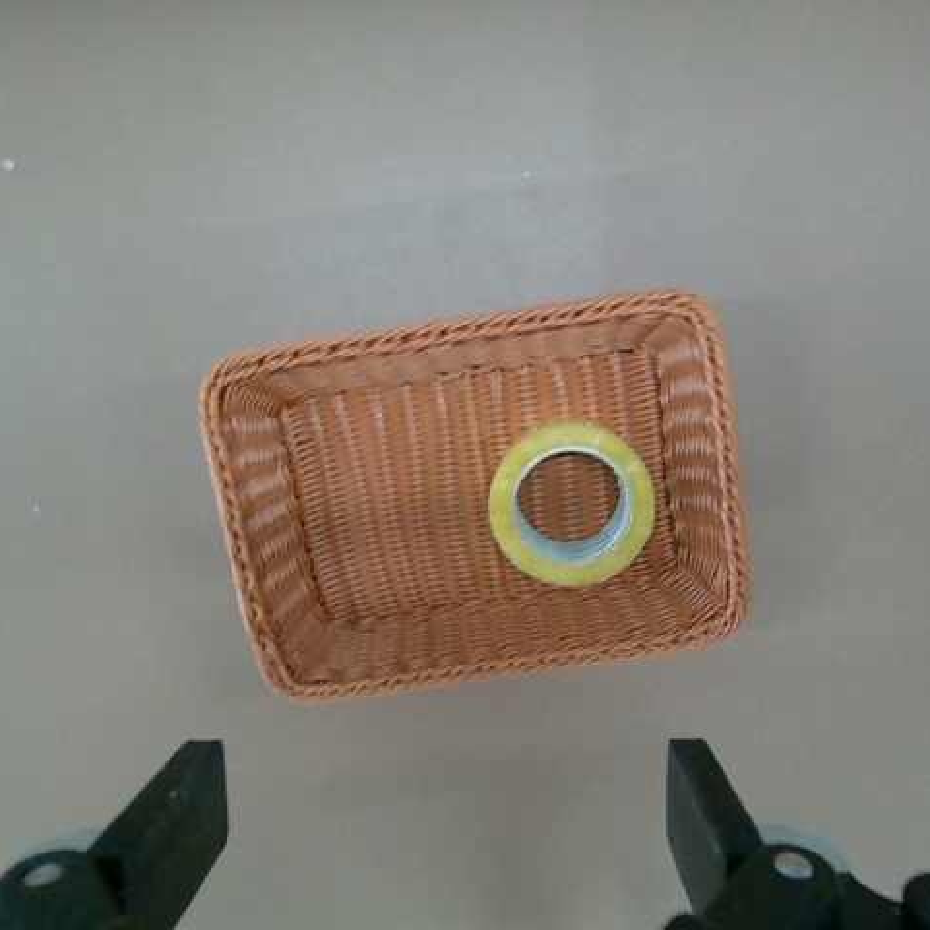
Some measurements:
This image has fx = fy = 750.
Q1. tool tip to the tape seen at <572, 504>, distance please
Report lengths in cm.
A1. 39.5

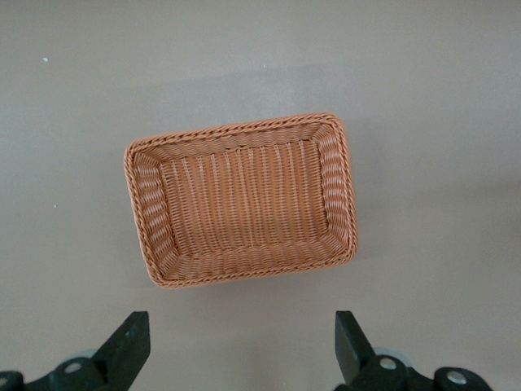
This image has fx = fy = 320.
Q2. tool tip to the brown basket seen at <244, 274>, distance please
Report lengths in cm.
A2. 34.9

